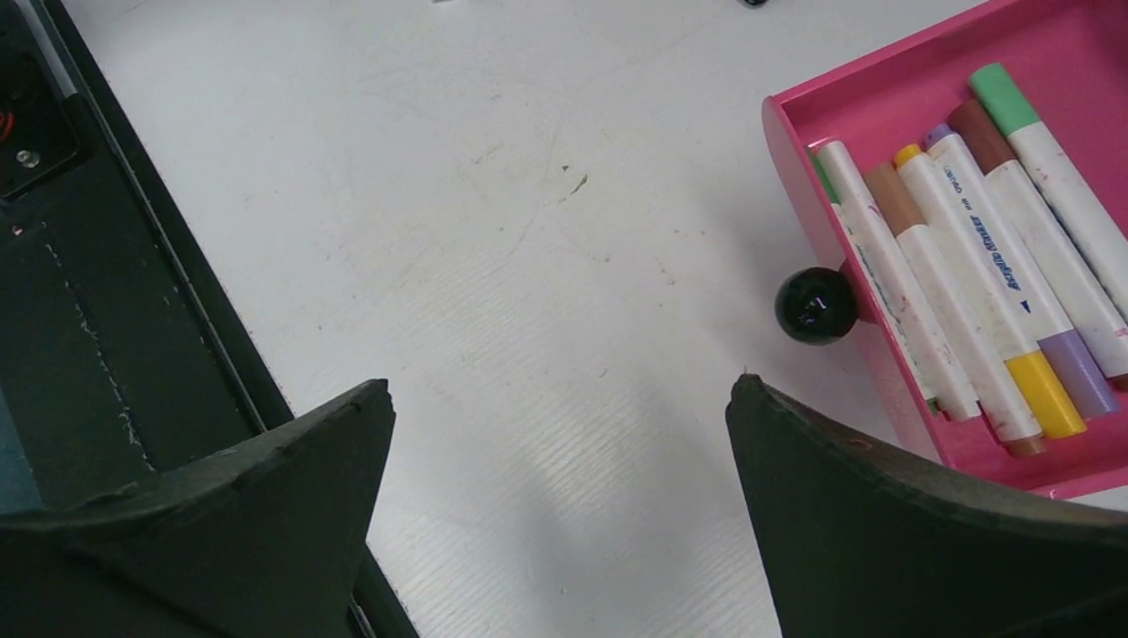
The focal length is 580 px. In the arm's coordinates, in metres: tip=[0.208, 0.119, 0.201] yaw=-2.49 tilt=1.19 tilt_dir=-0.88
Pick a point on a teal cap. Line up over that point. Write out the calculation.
Teal cap: pixel (996, 89)
Spot straight below the gripper: (595, 454)
Offset right in the picture ≈ 0.167 m
Offset up in the picture ≈ 0.128 m
Picture right, in the arm's axes = (cos(yaw), sin(yaw)) = (cos(-2.49), sin(-2.49)) = (-0.795, -0.606)
Picture up, in the arm's axes = (-sin(yaw), cos(yaw)) = (0.606, -0.795)
Move = offset right × picture right + offset up × picture up = 0.167 × (-0.795, -0.606) + 0.128 × (0.606, -0.795) = (-0.055, -0.203) m
New position = tip + move = (0.208, 0.119) + (-0.055, -0.203) = (0.153, -0.084) m
Distance to move = √((-0.055)² + (-0.203)²) = 0.210 m
Lined up already (within 0.02 m)? 0.210 ≥ 0.02, so no
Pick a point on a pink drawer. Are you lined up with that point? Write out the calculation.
Pink drawer: pixel (871, 105)
Spot straight below the gripper: (595, 454)
Offset right in the picture ≈ 0.125 m
Offset up in the picture ≈ 0.135 m
Picture right, in the arm's axes = (cos(yaw), sin(yaw)) = (cos(-2.49), sin(-2.49)) = (-0.795, -0.606)
Picture up, in the arm's axes = (-sin(yaw), cos(yaw)) = (0.606, -0.795)
Move = offset right × picture right + offset up × picture up = 0.125 × (-0.795, -0.606) + 0.135 × (0.606, -0.795) = (-0.018, -0.183) m
New position = tip + move = (0.208, 0.119) + (-0.018, -0.183) = (0.190, -0.064) m
Distance to move = √((-0.018)² + (-0.183)²) = 0.184 m
Lined up (within 0.02 m)? 0.184 ≥ 0.02, so no
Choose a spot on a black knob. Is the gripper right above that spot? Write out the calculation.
Black knob: pixel (816, 306)
Spot straight below the gripper: (595, 454)
Offset right in the picture ≈ 0.089 m
Offset up in the picture ≈ 0.043 m
Picture right, in the arm's axes = (cos(yaw), sin(yaw)) = (cos(-2.49), sin(-2.49)) = (-0.795, -0.606)
Picture up, in the arm's axes = (-sin(yaw), cos(yaw)) = (0.606, -0.795)
Move = offset right × picture right + offset up × picture up = 0.089 × (-0.795, -0.606) + 0.043 × (0.606, -0.795) = (-0.045, -0.088) m
New position = tip + move = (0.208, 0.119) + (-0.045, -0.088) = (0.163, 0.031) m
Distance to move = √((-0.045)² + (-0.088)²) = 0.099 m
Lined up (within 0.02 m)? 0.099 ≥ 0.02, so no
